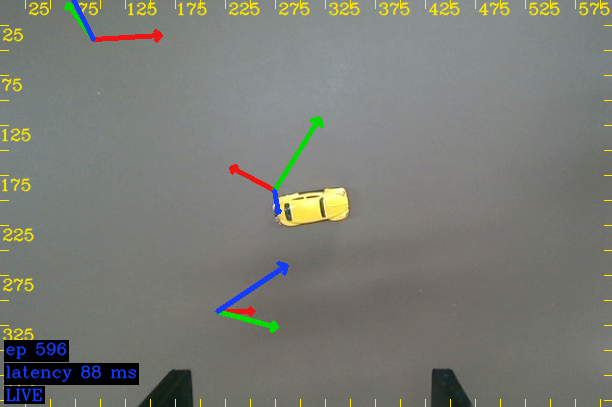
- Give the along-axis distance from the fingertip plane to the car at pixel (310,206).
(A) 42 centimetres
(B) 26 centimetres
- A
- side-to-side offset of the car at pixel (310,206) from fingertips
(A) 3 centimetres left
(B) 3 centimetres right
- A
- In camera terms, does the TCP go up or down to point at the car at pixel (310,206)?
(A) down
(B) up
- B
